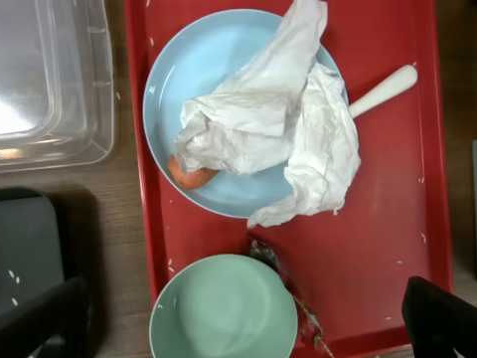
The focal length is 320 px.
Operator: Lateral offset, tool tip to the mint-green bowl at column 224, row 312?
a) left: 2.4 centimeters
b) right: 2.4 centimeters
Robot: a
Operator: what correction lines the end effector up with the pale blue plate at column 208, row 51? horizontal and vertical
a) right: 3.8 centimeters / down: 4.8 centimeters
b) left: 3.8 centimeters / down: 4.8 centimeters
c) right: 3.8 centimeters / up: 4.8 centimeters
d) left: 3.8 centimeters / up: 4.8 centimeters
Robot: d
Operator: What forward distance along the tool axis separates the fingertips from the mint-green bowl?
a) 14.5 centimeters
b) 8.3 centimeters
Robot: a
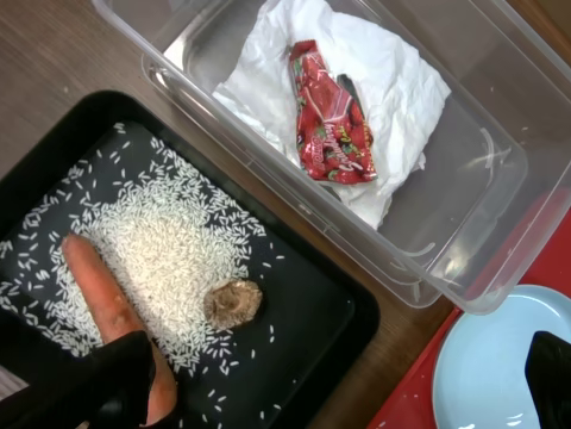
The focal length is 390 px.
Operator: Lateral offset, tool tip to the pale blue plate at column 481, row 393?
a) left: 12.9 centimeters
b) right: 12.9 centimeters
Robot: b
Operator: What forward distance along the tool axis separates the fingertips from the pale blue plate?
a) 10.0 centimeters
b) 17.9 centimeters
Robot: b
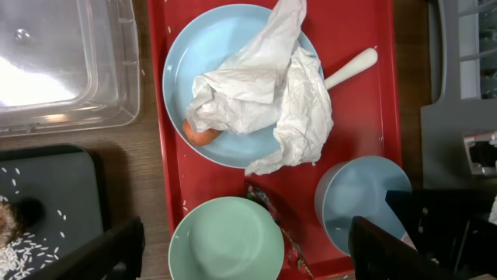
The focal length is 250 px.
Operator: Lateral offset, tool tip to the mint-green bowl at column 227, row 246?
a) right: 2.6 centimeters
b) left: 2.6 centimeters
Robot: b
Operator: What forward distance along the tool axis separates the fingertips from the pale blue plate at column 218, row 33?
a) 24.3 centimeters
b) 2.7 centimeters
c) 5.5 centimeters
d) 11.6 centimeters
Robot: a
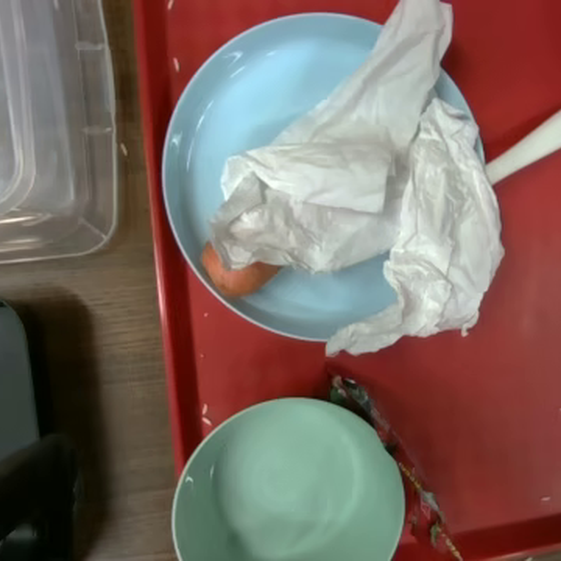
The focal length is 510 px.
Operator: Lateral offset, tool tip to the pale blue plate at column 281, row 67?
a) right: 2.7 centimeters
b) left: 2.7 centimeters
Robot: b
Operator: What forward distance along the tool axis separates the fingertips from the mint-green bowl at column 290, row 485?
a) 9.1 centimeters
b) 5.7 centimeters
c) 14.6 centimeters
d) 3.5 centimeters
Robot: c
